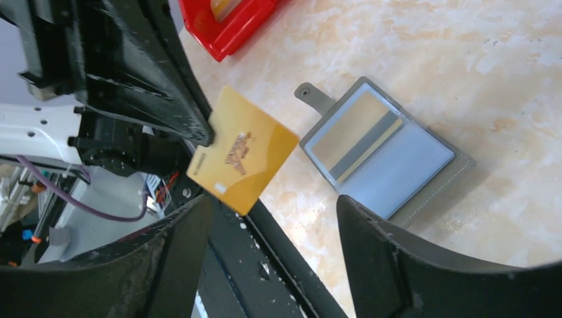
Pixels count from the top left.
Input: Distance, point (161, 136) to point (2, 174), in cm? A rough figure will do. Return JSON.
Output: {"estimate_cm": 96}
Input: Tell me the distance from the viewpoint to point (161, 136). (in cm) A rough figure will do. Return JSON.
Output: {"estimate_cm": 51}
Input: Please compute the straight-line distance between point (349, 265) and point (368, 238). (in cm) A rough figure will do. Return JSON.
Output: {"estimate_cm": 3}
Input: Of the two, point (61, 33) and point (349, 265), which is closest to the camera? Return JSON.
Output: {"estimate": "point (349, 265)"}
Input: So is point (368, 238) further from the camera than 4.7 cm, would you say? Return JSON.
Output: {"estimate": true}
